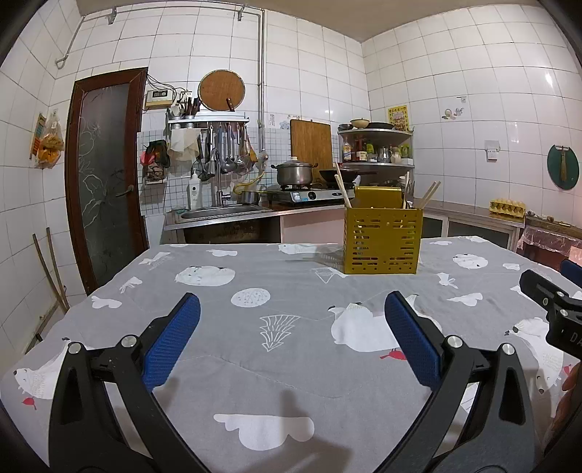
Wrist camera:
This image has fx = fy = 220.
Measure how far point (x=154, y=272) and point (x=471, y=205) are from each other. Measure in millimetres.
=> The distance is about 2121 mm.
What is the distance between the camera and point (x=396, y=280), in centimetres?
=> Estimated at 37.4 cm.
